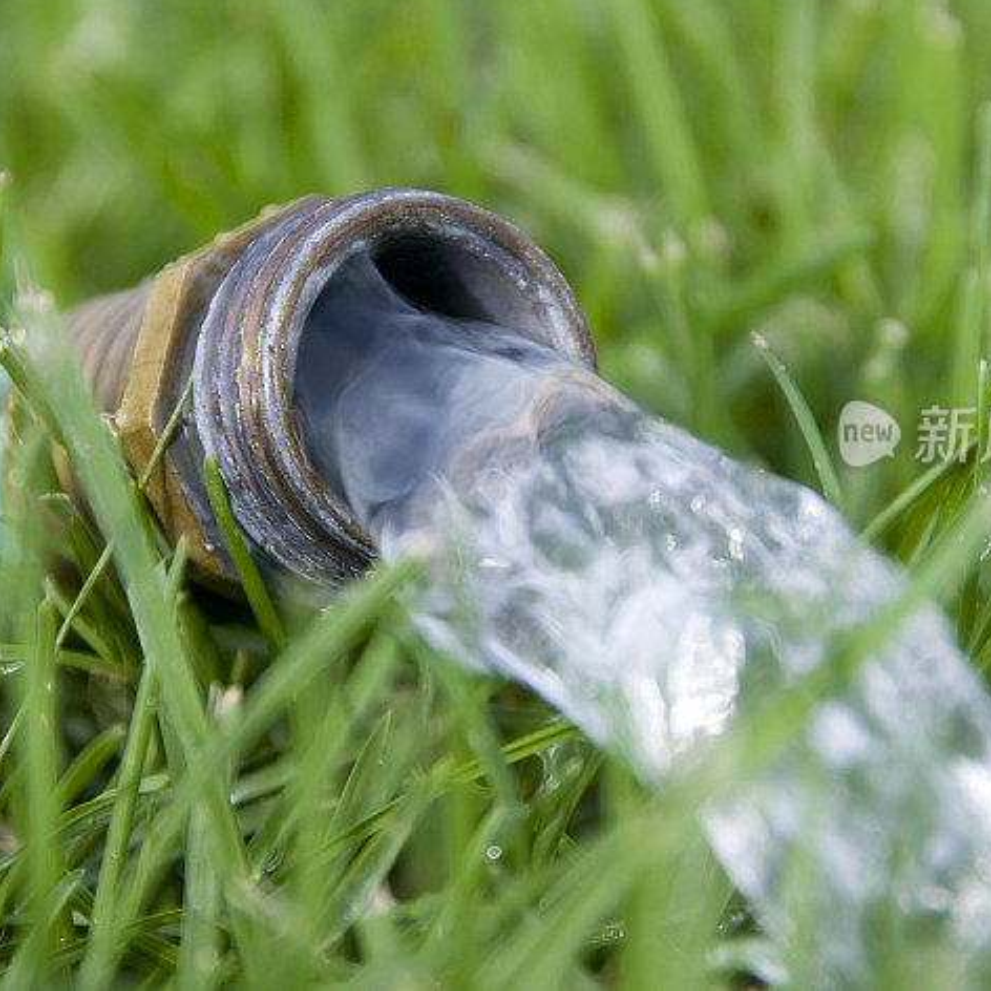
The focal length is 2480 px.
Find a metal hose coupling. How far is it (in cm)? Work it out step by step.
Pixel: (259, 345)
Edges: (70, 492), (507, 223)
Apparent size = sqrt((507 - 70)^2 + (492 - 223)^2) = 513 px
True size ≈ 3.6 cm
Depth = focal length * true size / apparent size = 2480 * 3.6 / 513 = 17.4 cm
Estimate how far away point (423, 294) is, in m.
0.186
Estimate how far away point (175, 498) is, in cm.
17.6
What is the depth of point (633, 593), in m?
0.164
